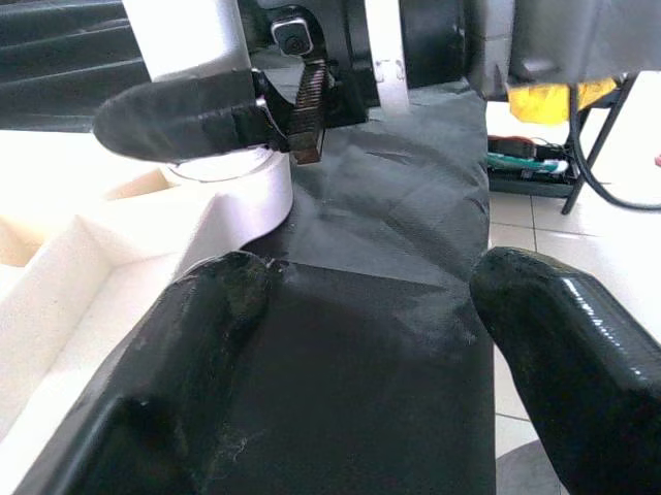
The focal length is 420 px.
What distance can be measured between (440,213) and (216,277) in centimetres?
13.2

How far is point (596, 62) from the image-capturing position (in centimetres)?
10.6

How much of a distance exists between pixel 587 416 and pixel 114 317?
15.9 centimetres

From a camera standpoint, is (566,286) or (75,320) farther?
(75,320)

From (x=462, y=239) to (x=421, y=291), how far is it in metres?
0.034

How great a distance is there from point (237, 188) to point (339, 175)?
69 millimetres

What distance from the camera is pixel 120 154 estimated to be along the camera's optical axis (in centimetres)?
15.2

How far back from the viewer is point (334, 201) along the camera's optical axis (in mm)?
201

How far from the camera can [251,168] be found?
161 mm

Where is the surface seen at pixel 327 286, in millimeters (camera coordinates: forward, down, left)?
(166, 14, 3)

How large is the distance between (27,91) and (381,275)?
307 millimetres

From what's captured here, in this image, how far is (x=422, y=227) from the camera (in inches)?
7.29

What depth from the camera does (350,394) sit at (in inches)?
5.31

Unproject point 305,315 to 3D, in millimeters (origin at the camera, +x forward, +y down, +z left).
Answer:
(158, 24, 11)

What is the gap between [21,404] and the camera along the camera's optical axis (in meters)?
0.140

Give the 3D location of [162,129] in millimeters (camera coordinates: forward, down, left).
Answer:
(137, -39, 56)

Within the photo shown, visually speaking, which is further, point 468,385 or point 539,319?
point 468,385

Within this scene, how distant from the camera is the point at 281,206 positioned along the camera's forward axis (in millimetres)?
183

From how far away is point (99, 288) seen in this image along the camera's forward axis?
17.3 cm

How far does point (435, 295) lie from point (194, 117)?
10.5 cm

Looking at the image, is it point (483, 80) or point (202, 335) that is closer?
point (202, 335)
